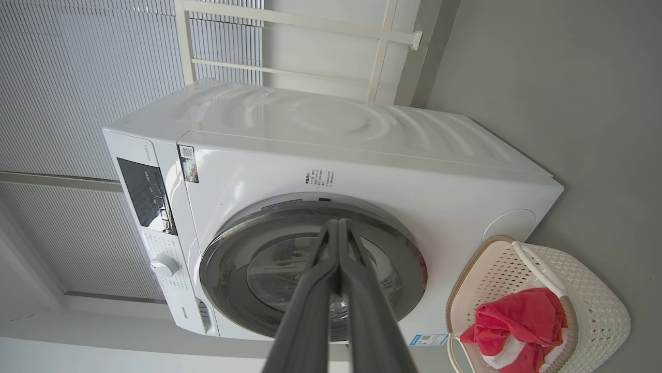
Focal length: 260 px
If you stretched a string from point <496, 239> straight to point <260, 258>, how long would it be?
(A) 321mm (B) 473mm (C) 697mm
B
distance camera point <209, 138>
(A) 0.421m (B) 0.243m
A
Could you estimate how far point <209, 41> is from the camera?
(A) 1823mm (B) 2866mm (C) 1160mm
C
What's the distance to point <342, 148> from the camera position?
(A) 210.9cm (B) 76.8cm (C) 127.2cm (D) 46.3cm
D
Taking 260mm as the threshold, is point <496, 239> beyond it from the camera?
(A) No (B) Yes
B
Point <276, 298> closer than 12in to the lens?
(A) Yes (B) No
B
